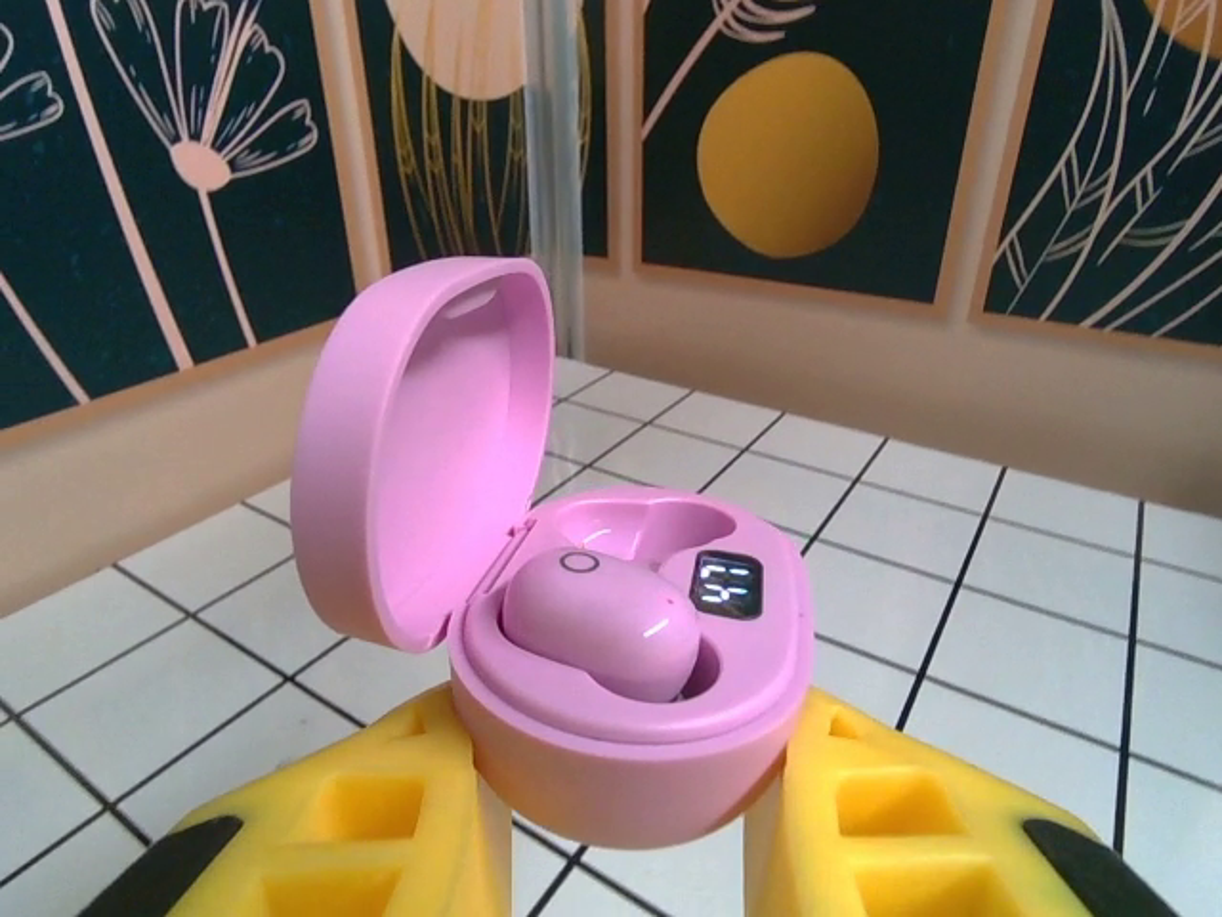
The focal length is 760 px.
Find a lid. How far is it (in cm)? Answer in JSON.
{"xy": [430, 449], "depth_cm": 9.7}
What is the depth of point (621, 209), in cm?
82.1
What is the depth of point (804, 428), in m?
0.711
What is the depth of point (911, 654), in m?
0.444
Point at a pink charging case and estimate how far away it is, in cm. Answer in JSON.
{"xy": [631, 709], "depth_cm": 6.8}
